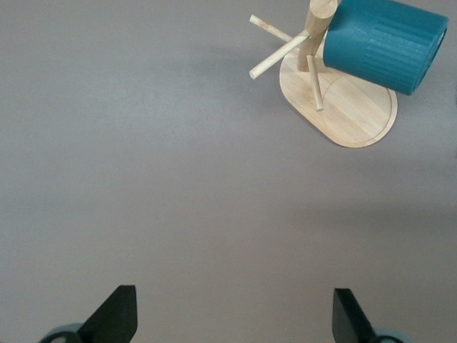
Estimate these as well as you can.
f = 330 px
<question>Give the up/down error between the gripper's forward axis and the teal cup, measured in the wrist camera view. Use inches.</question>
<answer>up 7.2 inches</answer>
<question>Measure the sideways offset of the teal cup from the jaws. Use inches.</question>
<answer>right 5.2 inches</answer>
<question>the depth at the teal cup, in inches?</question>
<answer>12.6 inches</answer>
